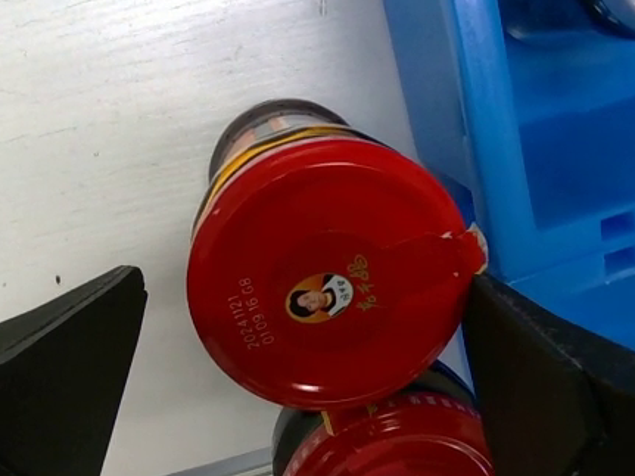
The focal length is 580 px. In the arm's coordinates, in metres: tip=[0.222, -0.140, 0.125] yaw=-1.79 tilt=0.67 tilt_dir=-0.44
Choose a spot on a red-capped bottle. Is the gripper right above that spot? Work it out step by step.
Red-capped bottle: at (327, 291)
Spot straight below the gripper: (298, 282)
Offset right in the picture ≈ 0.004 m
Offset up in the picture ≈ 0.005 m
Picture right, in the arm's axes = (cos(yaw), sin(yaw)) = (cos(-1.79), sin(-1.79)) = (-0.217, -0.976)
Picture up, in the arm's axes = (-sin(yaw), cos(yaw)) = (0.976, -0.217)
Move = offset right × picture right + offset up × picture up = 0.004 × (-0.217, -0.976) + 0.005 × (0.976, -0.217) = (0.004, -0.005) m
Target = tip + move = (0.222, -0.140) + (0.004, -0.005) = (0.226, -0.145) m
Distance to move = √(0.004² + (-0.005)²) = 0.006 m
Lined up (within 0.02 m)? 0.006 < 0.02, so yes
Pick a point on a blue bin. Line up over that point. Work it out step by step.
Blue bin: at (426, 37)
Spot straight below the gripper: (298, 282)
Offset right in the picture ≈ 0.047 m
Offset up in the picture ≈ 0.064 m
Picture right, in the arm's axes = (cos(yaw), sin(yaw)) = (cos(-1.79), sin(-1.79)) = (-0.217, -0.976)
Picture up, in the arm's axes = (-sin(yaw), cos(yaw)) = (0.976, -0.217)
Move = offset right × picture right + offset up × picture up = 0.047 × (-0.217, -0.976) + 0.064 × (0.976, -0.217) = (0.052, -0.060) m
Target = tip + move = (0.222, -0.140) + (0.052, -0.060) = (0.274, -0.200) m
Distance to move = √(0.052² + (-0.060)²) = 0.079 m
Lined up before moving (within 0.02 m)? 0.079 ≥ 0.02, so no
